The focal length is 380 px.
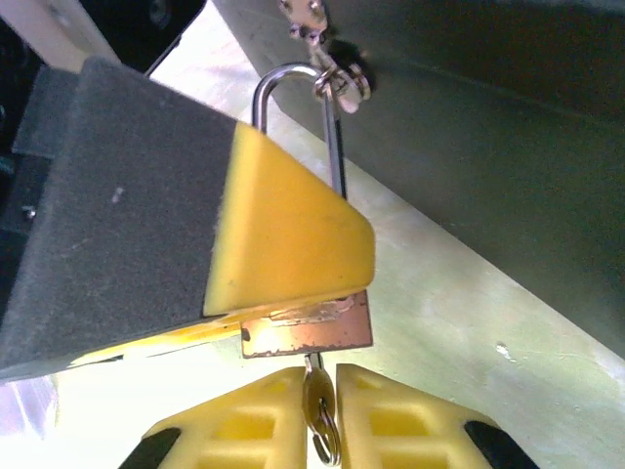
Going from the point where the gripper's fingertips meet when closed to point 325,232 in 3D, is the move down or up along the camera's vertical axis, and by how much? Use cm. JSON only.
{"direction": "up", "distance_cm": 3.7}

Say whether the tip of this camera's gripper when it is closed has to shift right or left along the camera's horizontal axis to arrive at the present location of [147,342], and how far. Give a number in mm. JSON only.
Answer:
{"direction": "left", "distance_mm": 31}

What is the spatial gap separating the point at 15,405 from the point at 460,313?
22.1 centimetres

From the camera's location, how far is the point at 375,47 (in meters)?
0.086

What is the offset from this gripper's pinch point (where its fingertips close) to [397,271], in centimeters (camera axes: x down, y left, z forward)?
(-2.3, -2.9, 4.7)

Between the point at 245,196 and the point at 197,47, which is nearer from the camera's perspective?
the point at 245,196

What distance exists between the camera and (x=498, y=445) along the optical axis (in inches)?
2.25

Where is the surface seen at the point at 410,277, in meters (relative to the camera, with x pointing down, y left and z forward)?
(0.015, -0.034, 0.137)

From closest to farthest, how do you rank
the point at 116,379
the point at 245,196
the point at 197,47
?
the point at 245,196, the point at 116,379, the point at 197,47

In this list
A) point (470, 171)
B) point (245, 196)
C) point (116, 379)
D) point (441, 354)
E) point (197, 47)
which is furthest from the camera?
point (197, 47)

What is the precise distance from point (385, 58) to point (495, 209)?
1.79 inches

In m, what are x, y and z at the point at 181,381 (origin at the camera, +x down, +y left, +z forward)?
(0.062, 0.057, 0.161)

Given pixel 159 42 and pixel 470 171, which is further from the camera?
pixel 159 42

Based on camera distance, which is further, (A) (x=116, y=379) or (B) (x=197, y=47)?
(B) (x=197, y=47)

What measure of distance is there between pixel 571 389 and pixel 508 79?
0.082 meters

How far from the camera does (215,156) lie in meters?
0.066

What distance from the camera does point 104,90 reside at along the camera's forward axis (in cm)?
6.9

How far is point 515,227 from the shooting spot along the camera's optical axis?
9.3 centimetres

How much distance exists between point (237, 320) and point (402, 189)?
0.299 feet

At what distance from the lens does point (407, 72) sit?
8.3 centimetres

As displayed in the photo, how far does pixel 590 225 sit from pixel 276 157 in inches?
2.31

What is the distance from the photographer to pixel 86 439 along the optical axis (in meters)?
0.169

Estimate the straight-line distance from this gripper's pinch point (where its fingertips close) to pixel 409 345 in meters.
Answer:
0.042

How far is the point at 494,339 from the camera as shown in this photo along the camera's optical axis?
0.112m

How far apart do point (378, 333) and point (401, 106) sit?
7.5 centimetres

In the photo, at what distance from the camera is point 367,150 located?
14.5cm

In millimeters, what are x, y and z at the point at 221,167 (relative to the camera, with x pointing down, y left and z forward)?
(-12, 16, 66)
